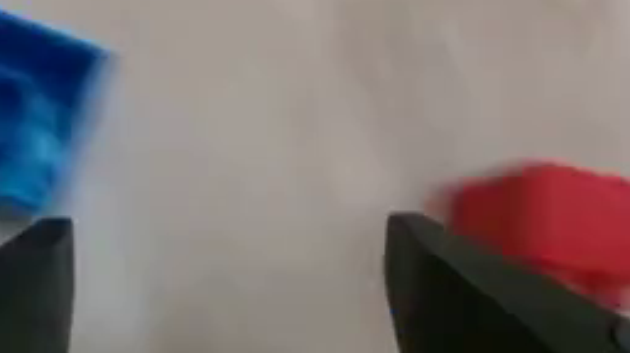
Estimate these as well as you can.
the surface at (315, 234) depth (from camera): 17.2 centimetres
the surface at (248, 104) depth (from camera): 17.2 centimetres
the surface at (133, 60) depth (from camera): 16.3 centimetres
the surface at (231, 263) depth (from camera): 16.3 centimetres
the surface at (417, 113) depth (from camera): 18.9 centimetres
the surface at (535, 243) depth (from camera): 15.6 centimetres
